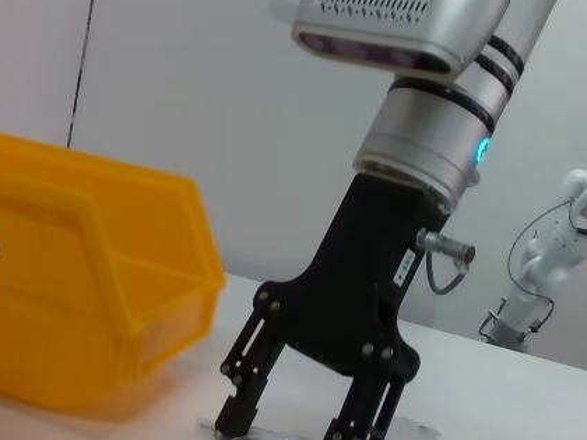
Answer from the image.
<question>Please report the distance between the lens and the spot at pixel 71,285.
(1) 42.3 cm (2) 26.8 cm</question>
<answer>(1)</answer>
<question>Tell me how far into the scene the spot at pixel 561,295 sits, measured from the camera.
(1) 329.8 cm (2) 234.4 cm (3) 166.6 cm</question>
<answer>(2)</answer>
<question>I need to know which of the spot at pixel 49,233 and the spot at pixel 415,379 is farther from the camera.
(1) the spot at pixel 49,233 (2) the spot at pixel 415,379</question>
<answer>(2)</answer>
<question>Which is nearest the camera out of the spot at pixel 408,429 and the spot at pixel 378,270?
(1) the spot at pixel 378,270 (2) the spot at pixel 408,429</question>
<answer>(1)</answer>
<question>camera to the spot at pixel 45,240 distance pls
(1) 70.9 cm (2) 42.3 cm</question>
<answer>(2)</answer>
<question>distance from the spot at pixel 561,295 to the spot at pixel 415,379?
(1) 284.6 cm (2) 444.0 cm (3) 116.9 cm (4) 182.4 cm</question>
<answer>(4)</answer>
